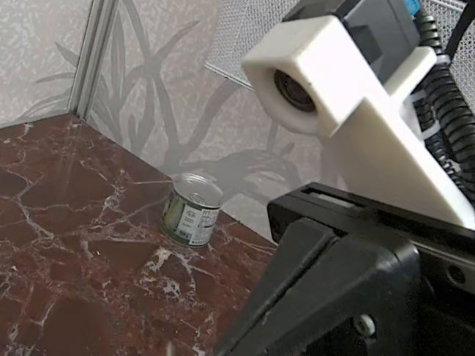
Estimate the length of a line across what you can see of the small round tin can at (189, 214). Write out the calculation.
Physical span ≈ 9.0 cm
Endpoints: (181, 241), (203, 175)
Span in pixels = √((203 - 181)² + (241 - 175)²) = 70 px
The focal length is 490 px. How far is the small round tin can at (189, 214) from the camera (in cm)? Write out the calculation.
Distance = focal length × physical span / span in pixels = 490 × 9.0 / 70 = 63.0 cm
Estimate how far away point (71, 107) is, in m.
0.947
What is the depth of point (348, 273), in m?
0.160
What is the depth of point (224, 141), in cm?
84.0
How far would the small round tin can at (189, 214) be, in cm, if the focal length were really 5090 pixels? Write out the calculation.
Distance = focal length × physical span / span in pixels = 5090 × 9.0 / 70 = 654.4 cm
